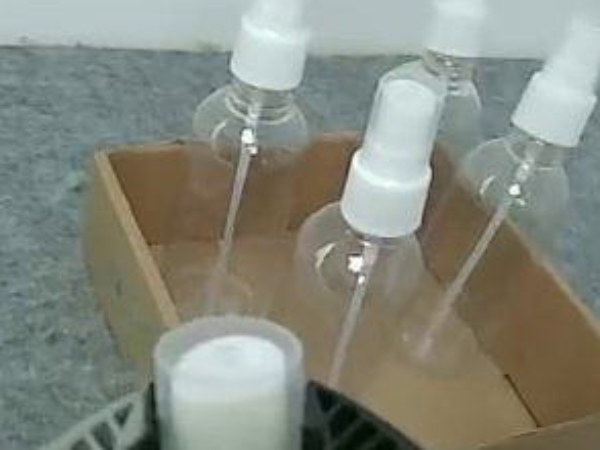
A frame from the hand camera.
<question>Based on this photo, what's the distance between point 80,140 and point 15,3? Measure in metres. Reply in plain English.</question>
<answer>The distance is about 0.086 meters.</answer>
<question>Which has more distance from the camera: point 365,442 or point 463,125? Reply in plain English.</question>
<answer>I think point 463,125.</answer>
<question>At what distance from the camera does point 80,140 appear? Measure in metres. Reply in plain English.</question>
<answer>0.419 meters, roughly.</answer>
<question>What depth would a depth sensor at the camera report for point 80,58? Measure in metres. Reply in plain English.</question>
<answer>Close to 0.468 meters.</answer>
